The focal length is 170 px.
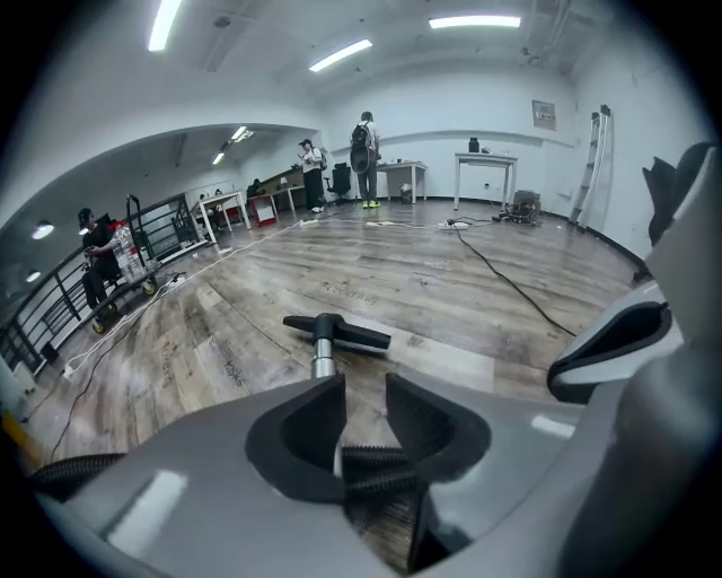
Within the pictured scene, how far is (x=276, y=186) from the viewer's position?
17.292 ft

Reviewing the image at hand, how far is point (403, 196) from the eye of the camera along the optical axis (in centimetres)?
278.6

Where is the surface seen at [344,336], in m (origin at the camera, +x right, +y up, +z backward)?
(-0.038, -0.096, -0.343)

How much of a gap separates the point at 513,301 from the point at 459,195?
3.627m

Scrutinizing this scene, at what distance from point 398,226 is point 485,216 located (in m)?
1.223

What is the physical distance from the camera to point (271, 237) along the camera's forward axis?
1607mm

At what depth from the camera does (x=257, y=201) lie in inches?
97.02

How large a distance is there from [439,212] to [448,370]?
6.671 feet

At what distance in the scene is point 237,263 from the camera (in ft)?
3.388

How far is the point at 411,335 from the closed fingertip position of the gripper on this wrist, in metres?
0.308

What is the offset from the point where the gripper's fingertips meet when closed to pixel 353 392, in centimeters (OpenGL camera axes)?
(-2.6, -13.9, -18.4)

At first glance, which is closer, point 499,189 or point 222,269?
point 222,269

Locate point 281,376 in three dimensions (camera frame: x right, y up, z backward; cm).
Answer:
(-17.8, -18.8, -32.9)

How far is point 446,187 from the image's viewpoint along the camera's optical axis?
119.97 inches

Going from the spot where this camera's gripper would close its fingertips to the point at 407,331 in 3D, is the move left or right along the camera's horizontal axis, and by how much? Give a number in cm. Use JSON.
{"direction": "right", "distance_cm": 10.2}

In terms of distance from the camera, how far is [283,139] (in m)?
4.032

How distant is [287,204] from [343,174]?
2919mm

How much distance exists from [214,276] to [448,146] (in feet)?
13.635

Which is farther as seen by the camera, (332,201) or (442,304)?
(332,201)

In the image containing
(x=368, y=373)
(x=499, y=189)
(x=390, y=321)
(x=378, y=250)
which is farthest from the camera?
(x=499, y=189)

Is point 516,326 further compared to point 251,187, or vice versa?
point 251,187

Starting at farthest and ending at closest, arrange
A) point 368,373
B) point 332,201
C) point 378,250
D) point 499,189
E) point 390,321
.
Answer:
point 332,201, point 499,189, point 378,250, point 390,321, point 368,373

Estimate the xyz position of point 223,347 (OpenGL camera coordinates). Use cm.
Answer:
(-40.7, -16.6, -40.5)

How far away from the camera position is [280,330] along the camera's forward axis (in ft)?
1.486

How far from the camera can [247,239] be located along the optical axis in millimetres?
1747

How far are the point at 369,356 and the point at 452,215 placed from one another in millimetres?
1910

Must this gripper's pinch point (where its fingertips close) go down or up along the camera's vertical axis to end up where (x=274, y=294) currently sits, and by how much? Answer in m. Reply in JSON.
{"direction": "up", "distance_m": 0.039}
